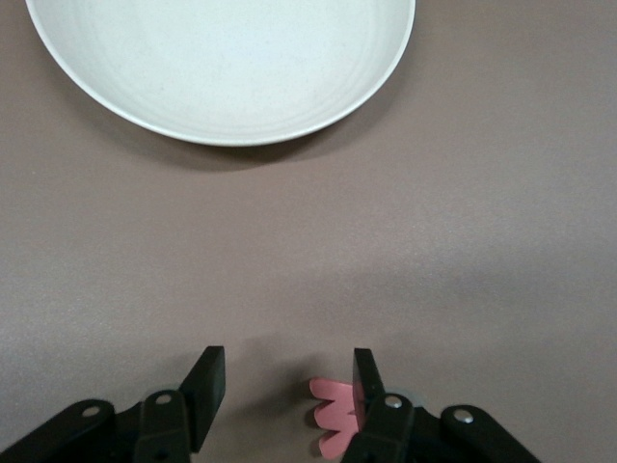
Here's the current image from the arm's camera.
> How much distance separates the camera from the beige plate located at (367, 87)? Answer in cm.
Approximately 19.5 centimeters.
